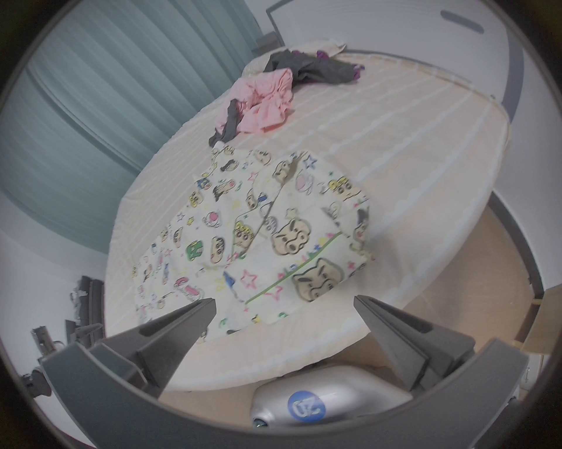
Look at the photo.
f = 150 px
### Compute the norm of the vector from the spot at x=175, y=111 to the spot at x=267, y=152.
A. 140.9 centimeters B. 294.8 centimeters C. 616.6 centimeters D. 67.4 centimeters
A

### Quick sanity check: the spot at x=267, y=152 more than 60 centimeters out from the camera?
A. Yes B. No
B

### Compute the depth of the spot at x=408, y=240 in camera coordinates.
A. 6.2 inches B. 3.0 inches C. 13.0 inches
A

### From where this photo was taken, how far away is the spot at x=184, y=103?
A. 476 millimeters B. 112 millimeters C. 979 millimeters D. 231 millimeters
C

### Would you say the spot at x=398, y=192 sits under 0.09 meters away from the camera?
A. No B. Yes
A

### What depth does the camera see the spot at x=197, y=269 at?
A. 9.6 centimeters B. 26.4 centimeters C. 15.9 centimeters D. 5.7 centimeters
B

